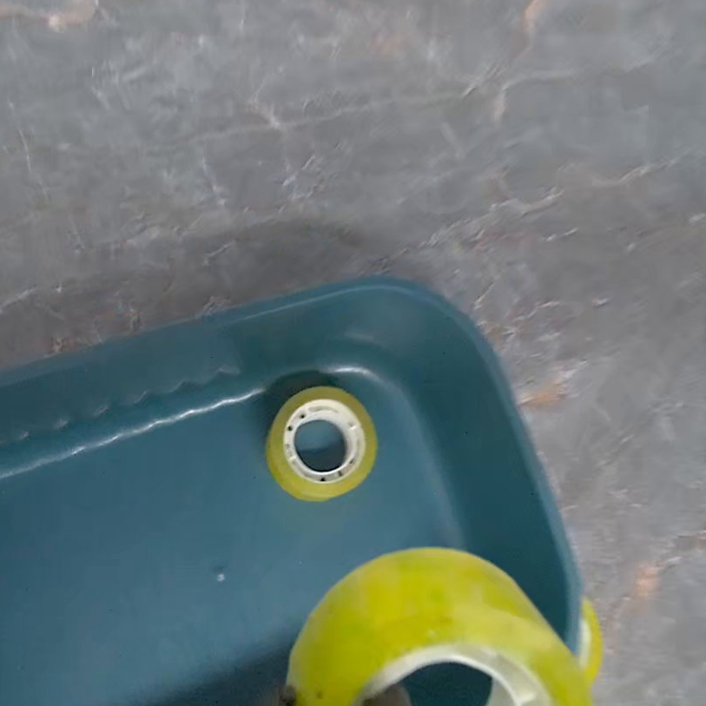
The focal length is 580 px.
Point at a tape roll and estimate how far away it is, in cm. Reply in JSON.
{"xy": [328, 405], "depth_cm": 26.0}
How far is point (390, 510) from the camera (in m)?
0.271
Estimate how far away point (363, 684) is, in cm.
8.8
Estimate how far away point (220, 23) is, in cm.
31.6
